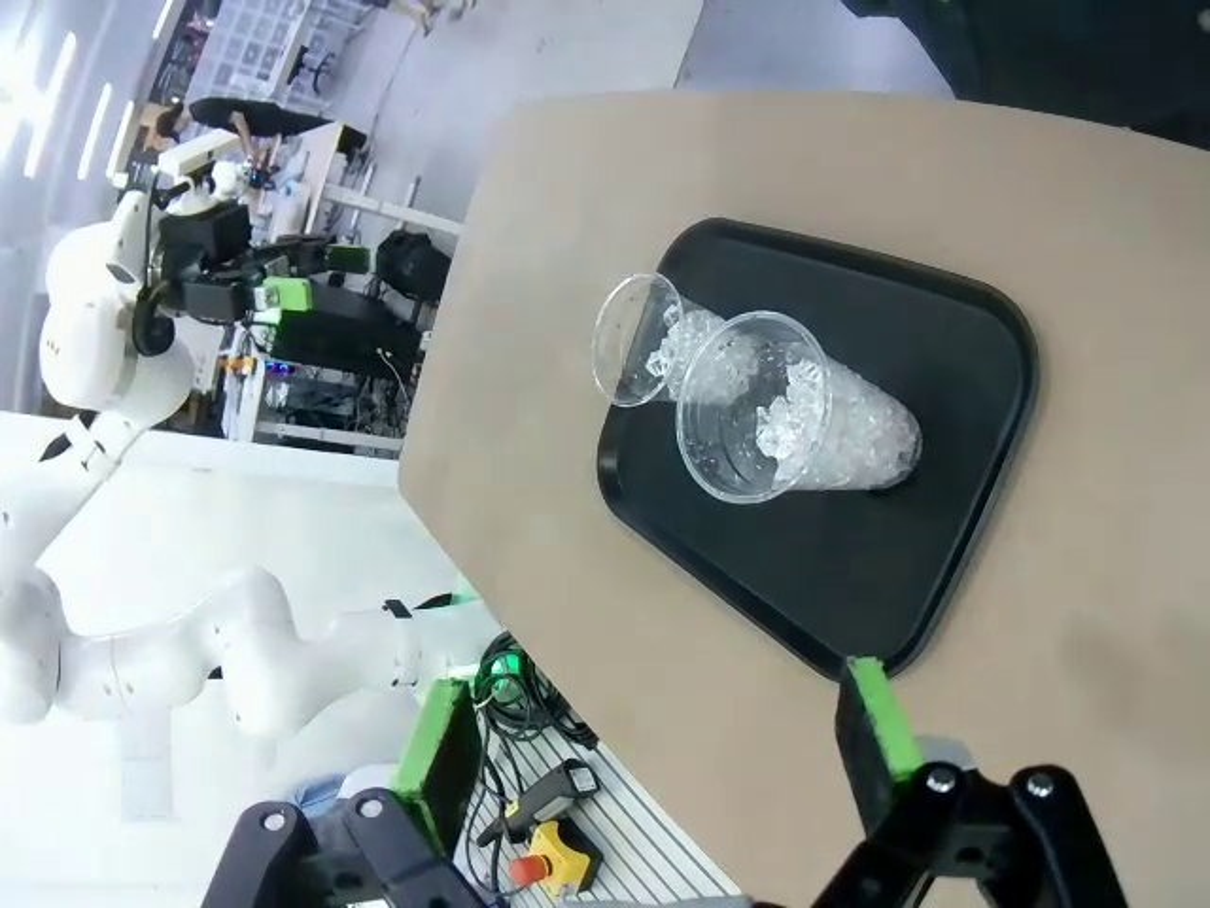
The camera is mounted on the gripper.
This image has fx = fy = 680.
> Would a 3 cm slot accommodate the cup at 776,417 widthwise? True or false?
False.
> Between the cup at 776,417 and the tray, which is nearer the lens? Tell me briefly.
The cup is in front.
